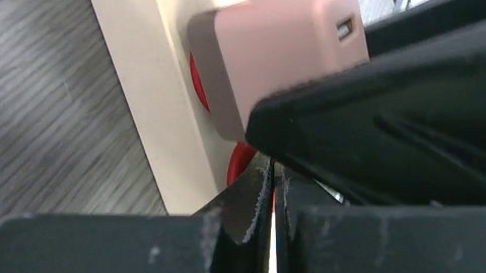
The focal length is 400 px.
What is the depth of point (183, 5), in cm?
11.8
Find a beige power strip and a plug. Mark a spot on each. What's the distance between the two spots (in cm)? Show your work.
Beige power strip: pixel (144, 7), depth ~ 11.4 cm
Plug: pixel (259, 47), depth ~ 10.1 cm
Gap in the image plane ~ 3.6 cm
Depth gap = 11.4 - 10.1 = 1.3 cm
Distance = sqrt(gap in the image plane**2 + depth gap**2) = sqrt(3.6**2 + 1.3**2) = 3.8 cm
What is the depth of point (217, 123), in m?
0.122
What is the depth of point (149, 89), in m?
0.126
